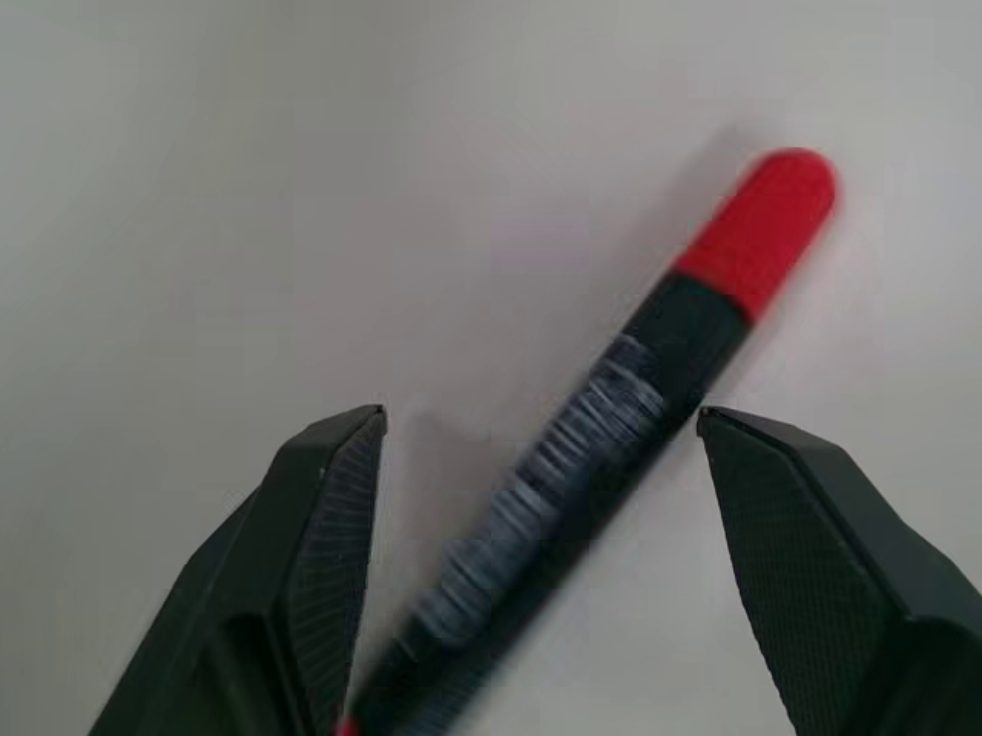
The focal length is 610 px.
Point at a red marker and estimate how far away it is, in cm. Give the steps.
Pixel: (649, 382)
Edges: (551, 423), (633, 487)
Size in pixels = sqrt((633 - 551)^2 + (487 - 423)^2) = 104 px
Actual size: about 1.7 cm
Depth = focal length * actual size / size in pixels = 610 * 1.7 / 104 = 10.0 cm
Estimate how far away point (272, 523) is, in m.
0.07
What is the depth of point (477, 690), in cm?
9.4
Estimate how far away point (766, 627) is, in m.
0.08
